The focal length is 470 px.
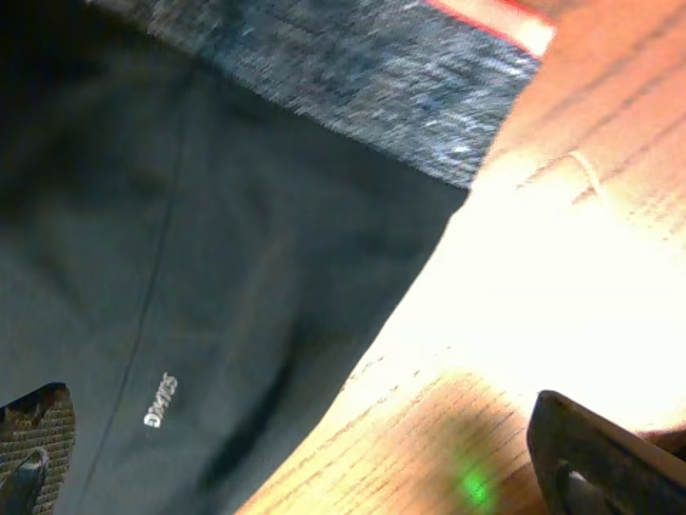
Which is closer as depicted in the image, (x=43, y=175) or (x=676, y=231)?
(x=43, y=175)

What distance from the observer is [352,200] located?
0.503ft

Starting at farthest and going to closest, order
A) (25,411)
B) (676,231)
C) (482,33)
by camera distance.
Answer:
(676,231) > (482,33) > (25,411)

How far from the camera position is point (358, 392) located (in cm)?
19.3

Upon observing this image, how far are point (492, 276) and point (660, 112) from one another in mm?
70

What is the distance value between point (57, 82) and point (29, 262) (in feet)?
0.221

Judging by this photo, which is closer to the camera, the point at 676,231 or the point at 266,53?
the point at 266,53

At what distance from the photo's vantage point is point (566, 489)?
0.087 m

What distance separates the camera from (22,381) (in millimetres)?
181

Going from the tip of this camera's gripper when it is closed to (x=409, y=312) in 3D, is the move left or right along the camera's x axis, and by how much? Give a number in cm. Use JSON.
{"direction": "right", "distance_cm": 3.3}

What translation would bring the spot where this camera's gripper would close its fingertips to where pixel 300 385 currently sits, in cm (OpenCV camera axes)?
(-0.9, 1.8, 9.3)

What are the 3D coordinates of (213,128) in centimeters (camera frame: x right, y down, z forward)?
(-4.0, -4.0, 14.0)

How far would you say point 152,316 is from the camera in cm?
17.0

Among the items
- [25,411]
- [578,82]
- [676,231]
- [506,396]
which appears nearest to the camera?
[25,411]

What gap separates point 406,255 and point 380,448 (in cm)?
9.6

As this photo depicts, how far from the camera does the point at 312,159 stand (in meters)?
0.145

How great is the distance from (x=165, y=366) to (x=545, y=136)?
0.160 metres

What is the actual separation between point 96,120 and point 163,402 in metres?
0.117

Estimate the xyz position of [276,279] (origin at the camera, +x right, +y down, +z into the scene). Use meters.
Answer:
(-0.024, 0.008, 0.165)

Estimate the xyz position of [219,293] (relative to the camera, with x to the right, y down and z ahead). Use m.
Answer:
(-0.046, 0.013, 0.167)

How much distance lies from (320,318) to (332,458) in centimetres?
7.8

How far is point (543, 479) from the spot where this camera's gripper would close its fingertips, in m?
0.049

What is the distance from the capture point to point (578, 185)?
15.6cm

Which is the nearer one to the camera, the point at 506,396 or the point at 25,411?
the point at 25,411

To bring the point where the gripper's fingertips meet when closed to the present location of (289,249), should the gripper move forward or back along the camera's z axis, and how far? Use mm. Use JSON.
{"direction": "forward", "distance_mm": 66}

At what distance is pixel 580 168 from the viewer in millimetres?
154

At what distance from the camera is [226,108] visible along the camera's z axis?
136mm
